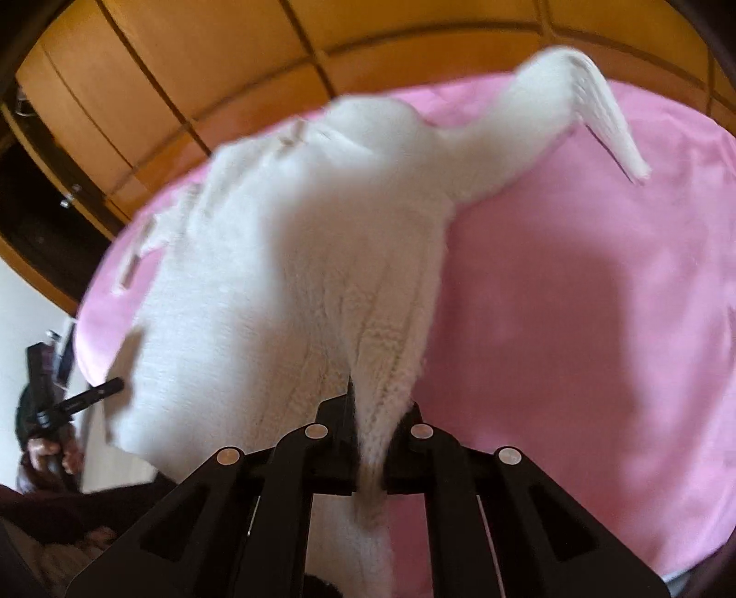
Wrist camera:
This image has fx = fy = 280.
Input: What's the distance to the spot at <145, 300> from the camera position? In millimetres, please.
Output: Estimated at 321 millimetres.
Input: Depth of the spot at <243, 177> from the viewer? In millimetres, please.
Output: Approximately 344 millimetres.
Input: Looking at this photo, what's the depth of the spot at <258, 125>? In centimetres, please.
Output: The camera is 51.5 centimetres from the spot at <258, 125>.
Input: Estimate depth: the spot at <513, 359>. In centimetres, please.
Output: Roughly 15.9 centimetres.
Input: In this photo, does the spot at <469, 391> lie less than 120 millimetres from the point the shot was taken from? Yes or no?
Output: no
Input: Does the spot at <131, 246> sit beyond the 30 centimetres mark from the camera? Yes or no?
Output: yes
